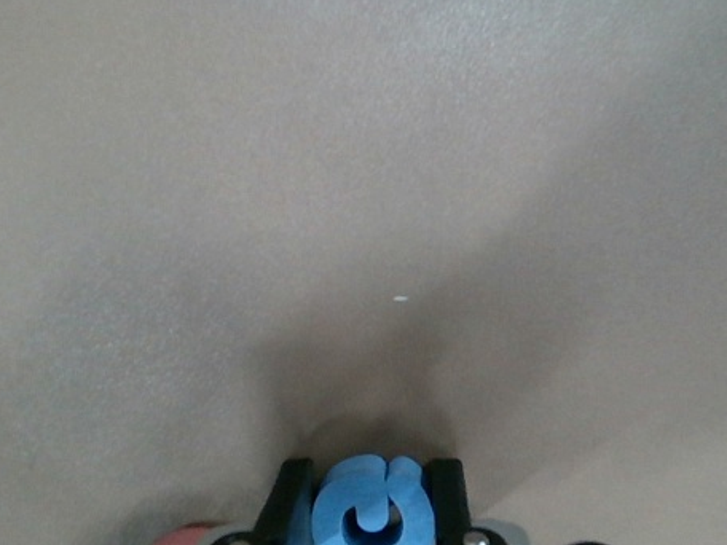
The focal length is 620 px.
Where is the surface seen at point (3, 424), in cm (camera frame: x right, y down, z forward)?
(-9.0, 3.8, 16.3)

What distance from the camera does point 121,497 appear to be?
0.539 feet

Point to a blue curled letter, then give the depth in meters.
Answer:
(372, 518), 0.145 meters

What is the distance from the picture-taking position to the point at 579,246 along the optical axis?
5.75 inches

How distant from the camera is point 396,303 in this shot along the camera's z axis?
151 millimetres

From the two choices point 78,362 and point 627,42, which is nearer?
point 627,42

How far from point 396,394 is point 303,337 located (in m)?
0.027

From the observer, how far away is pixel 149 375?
158mm

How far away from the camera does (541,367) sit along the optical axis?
0.498ft

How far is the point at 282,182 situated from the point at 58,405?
0.264 feet

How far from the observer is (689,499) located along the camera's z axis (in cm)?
15.6

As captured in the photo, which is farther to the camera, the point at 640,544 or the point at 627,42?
the point at 640,544

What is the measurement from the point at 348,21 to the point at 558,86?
51mm

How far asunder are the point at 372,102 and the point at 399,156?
14 mm

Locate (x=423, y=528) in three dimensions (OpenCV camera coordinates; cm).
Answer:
(1.4, 6.0, 14.4)

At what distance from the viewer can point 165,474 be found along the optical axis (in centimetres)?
16.2

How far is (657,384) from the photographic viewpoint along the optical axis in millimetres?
151
